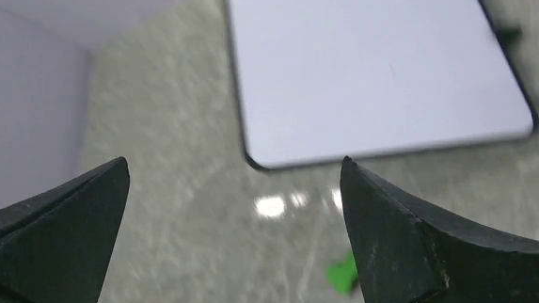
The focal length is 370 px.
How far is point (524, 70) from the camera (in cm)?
39.4
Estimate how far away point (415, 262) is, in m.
0.09
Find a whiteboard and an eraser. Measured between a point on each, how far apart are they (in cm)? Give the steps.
Whiteboard: at (360, 22), depth ≈ 38.0 cm
Eraser: at (343, 273), depth ≈ 44.8 cm
Offset across the image ≈ 28.8 cm
Depth offset = 44.8 − 38.0 = 6.8 cm
Distance = √(offset across the image² + depth offset²) = √(28.8² + 6.8²) = 29.6 cm
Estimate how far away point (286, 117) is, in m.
0.39
